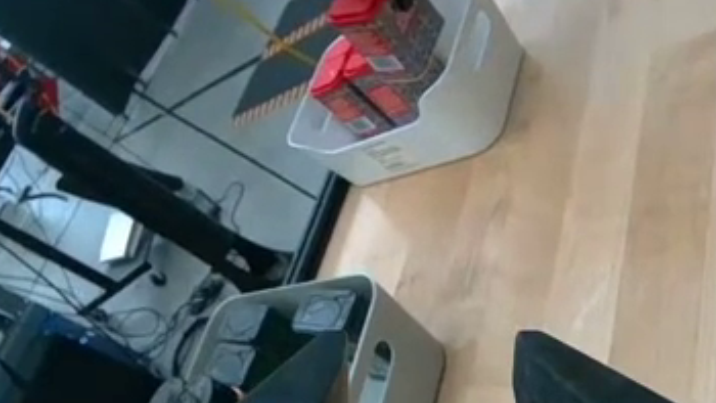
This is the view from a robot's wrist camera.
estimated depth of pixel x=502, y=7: 0.65 meters
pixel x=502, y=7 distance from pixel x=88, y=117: 4.90 meters
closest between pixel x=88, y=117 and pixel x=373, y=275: pixel x=373, y=275
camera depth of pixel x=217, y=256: 2.26 meters
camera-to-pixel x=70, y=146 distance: 1.95 meters
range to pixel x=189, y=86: 4.64 meters
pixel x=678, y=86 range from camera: 0.44 meters
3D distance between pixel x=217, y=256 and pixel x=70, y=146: 0.59 meters
